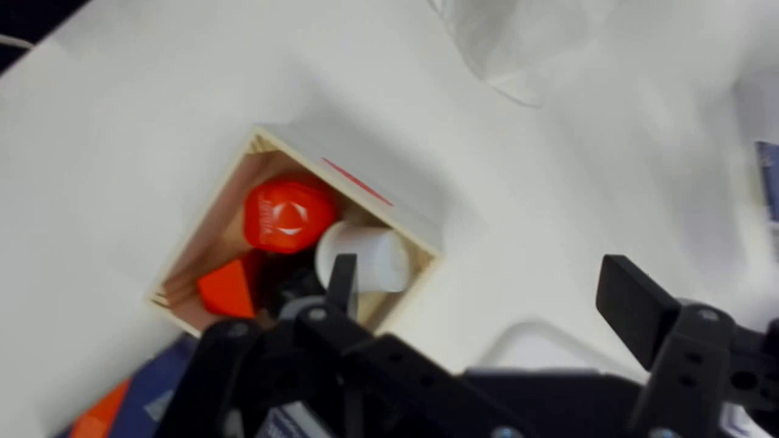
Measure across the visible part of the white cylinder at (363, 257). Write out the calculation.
Real size ≈ 4.0 cm
Edge pixels: (360, 292), (367, 226)
Size in the image = √((367 − 360)² + (292 − 226)²) = 66 px
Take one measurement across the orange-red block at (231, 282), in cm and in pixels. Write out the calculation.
Real size ≈ 3.7 cm
Edge pixels: (198, 280), (255, 285)
Size in the image = √((255 − 198)² + (285 − 280)²) = 57 px
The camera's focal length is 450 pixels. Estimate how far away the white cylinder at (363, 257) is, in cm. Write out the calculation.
Distance from the camera = focal length × real size ÷ size in the image = 450 × 4.0 ÷ 66 = 27.3 cm
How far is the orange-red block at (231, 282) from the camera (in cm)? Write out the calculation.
Distance from the camera = focal length × real size ÷ size in the image = 450 × 3.7 ÷ 57 = 29.2 cm
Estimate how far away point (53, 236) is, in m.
0.339
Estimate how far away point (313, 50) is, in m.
0.299
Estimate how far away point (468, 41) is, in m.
0.286
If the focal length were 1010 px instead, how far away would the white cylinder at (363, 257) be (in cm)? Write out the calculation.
Distance from the camera = focal length × real size ÷ size in the image = 1010 × 4.0 ÷ 66 = 61.2 cm
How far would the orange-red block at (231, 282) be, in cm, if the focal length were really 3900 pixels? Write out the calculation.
Distance from the camera = focal length × real size ÷ size in the image = 3900 × 3.7 ÷ 57 = 253.2 cm
